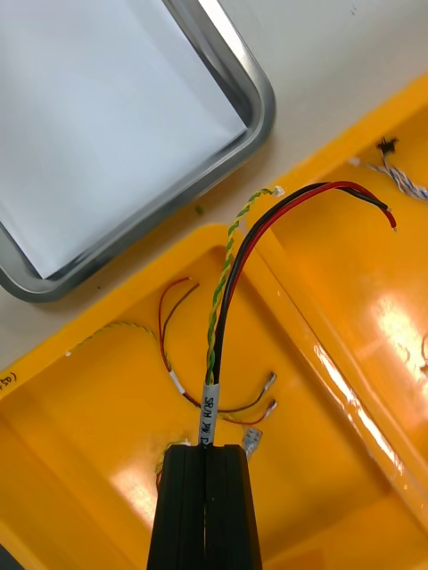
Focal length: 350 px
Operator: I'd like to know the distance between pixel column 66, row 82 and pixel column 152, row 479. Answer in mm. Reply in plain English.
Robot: They're about 365 millimetres apart.
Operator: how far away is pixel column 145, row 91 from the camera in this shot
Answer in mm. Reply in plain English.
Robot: Around 276 millimetres.
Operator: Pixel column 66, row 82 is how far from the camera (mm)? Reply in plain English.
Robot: Its depth is about 276 millimetres.
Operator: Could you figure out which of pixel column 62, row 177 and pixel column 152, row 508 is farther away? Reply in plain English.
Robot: Pixel column 152, row 508 sits farther back.
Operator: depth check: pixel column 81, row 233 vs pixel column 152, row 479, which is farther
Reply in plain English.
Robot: Pixel column 152, row 479 is further away.
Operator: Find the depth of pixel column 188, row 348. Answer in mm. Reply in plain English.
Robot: Maybe 318 millimetres.
